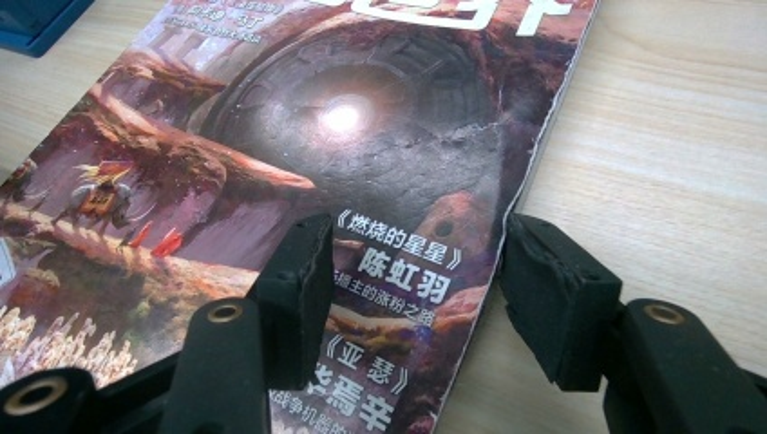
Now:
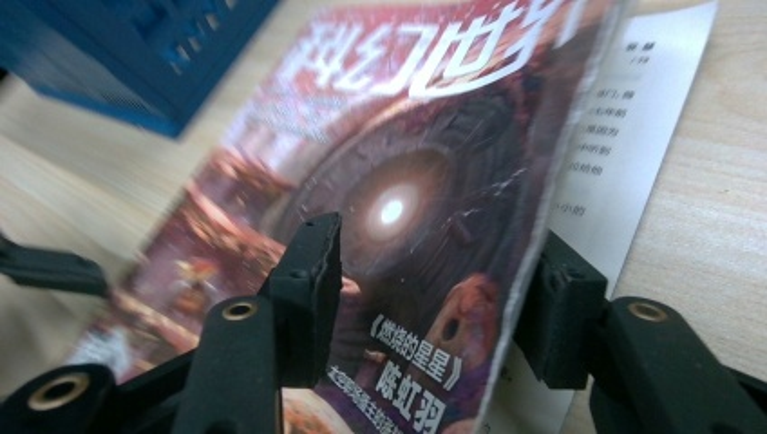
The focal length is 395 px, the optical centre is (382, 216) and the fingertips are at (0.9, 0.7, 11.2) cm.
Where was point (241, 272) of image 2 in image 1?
[164, 171]
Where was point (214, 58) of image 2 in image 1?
out of view
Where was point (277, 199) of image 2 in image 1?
[205, 99]
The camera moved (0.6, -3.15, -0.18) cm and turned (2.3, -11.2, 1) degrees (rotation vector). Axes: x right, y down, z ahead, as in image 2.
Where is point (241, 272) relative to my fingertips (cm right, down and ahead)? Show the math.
In image 1: (164, 171)
Lens distortion: small
Without the rotation = (164, 171) rotated by (-2.3, 11.2, -1) degrees = (256, 193)
Parallax in y = 193 - 272 = -79 px
Pixels from centre = 193 - 216 = -23 px
Depth = (focal length × move down - pixels from centre × move ahead) / parallax = (395 × (-3.15) - (-23) × (-0.18)) / (-79) = (-1244.25 - 4.14) / (-79) = -1248.39 / (-79) = 15.8 cm
Right of the camera = (x - centre x) × depth / focal length = (241 - 382) × 15.8 / 395 = -5.6 cm
Down from the camera = (y - centre y) × depth / focal length = (272 - 216) × 15.8 / 395 = 2.2 cm
Offset = (right, down, depth) - fingertips = (-5.6, 2.2, 15.8) - (0.9, 0.7, 11.2) = (-6.5, 1.5, 4.6) cm
Would the fingertips close on that exact spot? no
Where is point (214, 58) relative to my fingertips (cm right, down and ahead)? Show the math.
In image 1: out of view, so can't triangulate
Depth ≈ 23.4 cm
Right of the camera ≈ -10.1 cm
Down from the camera ≈ -9.4 cm
Offset = (right, down, depth) - fingertips = (-10.1, -9.4, 23.4) - (0.9, 0.7, 11.2) = (-11.0, -10.1, 12.2) cm
Would the fingertips close on that exact spot? no
